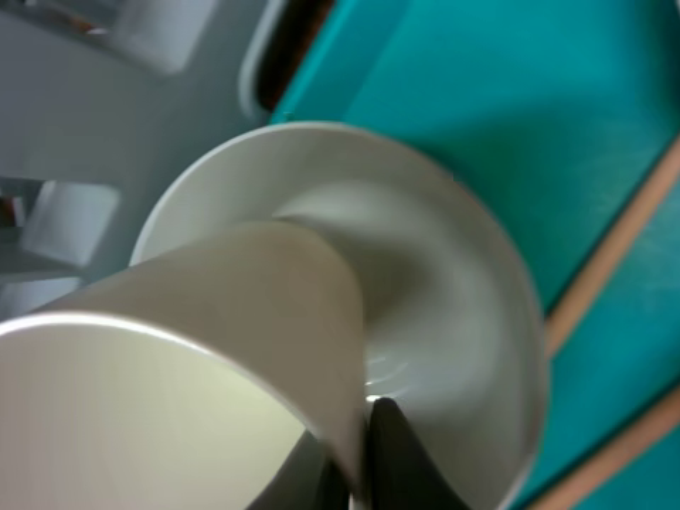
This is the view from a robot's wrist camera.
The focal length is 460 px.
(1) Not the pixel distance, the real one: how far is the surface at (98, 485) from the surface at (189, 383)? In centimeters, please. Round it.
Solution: 3cm
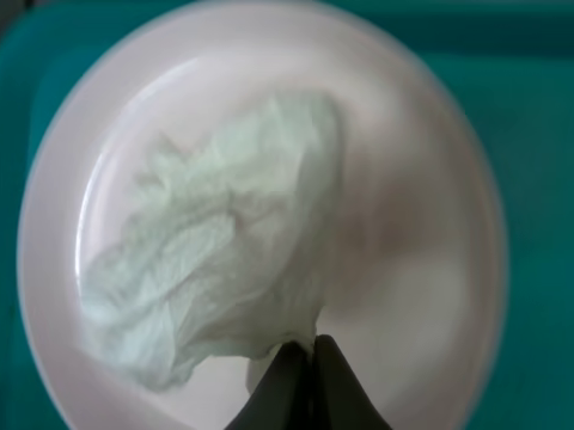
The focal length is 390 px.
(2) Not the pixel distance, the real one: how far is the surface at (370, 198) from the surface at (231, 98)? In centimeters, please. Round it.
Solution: 6cm
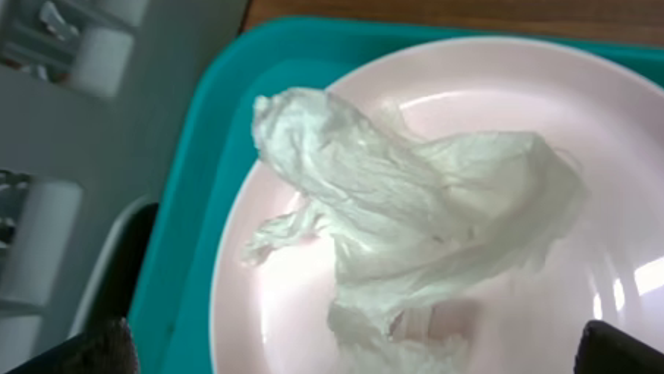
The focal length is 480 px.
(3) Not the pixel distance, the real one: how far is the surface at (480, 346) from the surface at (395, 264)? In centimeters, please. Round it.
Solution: 4cm
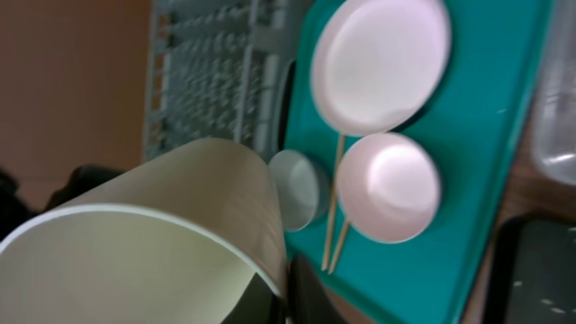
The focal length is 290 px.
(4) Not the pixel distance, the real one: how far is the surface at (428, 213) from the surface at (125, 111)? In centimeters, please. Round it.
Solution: 84cm
